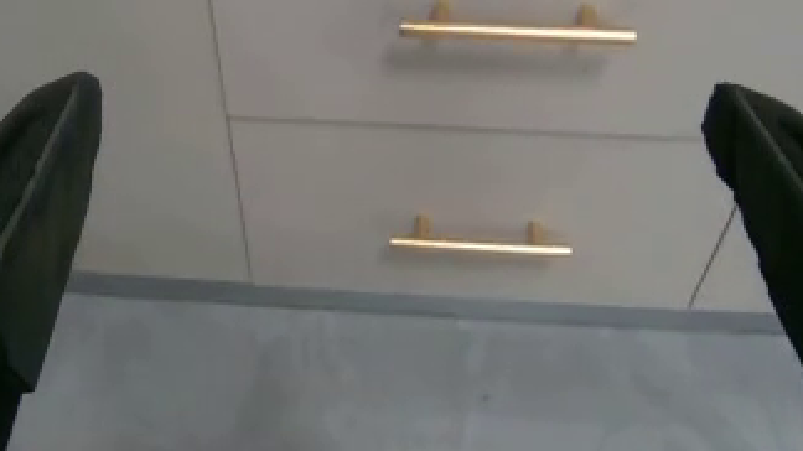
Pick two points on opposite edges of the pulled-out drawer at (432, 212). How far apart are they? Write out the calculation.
Physical span ≈ 38.2 cm
Opposite edges: (245, 203), (722, 227)
Apparent span = √((722 − 245)² + (227 − 203)²) = 478 px
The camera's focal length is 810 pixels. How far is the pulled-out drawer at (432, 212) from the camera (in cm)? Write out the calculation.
Distance from the camera = focal length × physical span ÷ apparent span = 810 × 38.2 ÷ 478 = 64.7 cm
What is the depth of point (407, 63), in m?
0.546
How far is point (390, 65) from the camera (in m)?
0.549
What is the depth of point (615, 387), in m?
0.767
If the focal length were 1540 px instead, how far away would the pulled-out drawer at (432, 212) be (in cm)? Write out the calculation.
Distance from the camera = focal length × physical span ÷ apparent span = 1540 × 38.2 ÷ 478 = 123.1 cm
